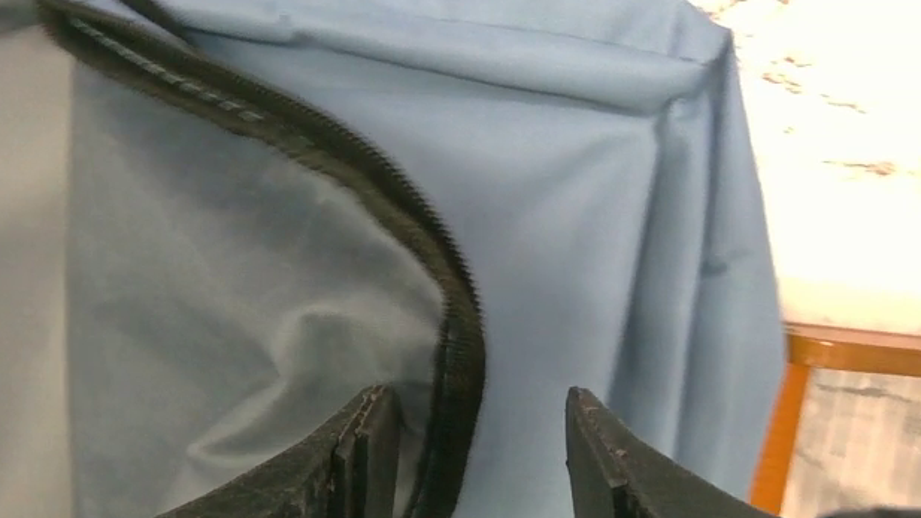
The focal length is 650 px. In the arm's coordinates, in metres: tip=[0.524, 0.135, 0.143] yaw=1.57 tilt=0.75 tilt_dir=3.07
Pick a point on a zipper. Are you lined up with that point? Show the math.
Zipper: pixel (457, 299)
Where the gripper would land if lowered straight down: (477, 361)
Offset right in the image ≈ -0.006 m
Offset up in the image ≈ 0.019 m
Image right, in the arm's axes = (cos(yaw), sin(yaw)) = (cos(1.57), sin(1.57)) = (0.001, 1.000)
Image up, in the arm's axes = (-sin(yaw), cos(yaw)) = (-1.000, 0.001)
Move = offset right × image right + offset up × image up = -0.006 × (0.001, 1.000) + 0.019 × (-1.000, 0.001) = (-0.019, -0.006) m
New position = tip + move = (0.524, 0.135) + (-0.019, -0.006) = (0.505, 0.129) m
Distance to move = √((-0.019)² + (-0.006)²) = 0.01992 m
Lined up (within 0.02 m)? 0.01992 < 0.02, so yes
